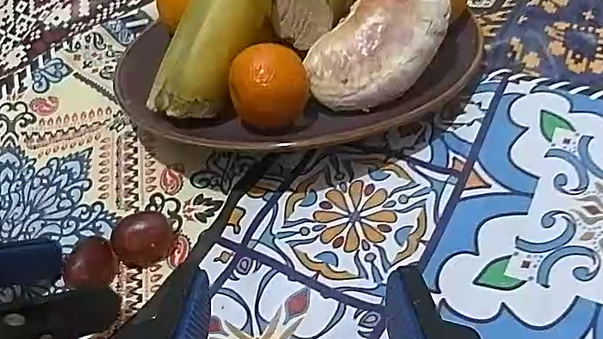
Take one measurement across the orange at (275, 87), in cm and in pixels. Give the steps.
Physical span ≈ 3.3 cm
Endpoints: (229, 87), (308, 87)
Span in the image = 308 - 229 = 79 px
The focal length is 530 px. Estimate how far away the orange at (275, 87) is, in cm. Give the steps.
Distance = focal length * physical span / span in the image = 530 * 3.3 / 79 = 22.1 cm
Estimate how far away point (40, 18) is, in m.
0.37
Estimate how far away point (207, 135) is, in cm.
22.9
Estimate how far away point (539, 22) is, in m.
0.26
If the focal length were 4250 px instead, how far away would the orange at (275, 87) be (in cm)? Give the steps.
Distance = focal length * physical span / span in the image = 4250 * 3.3 / 79 = 177.5 cm
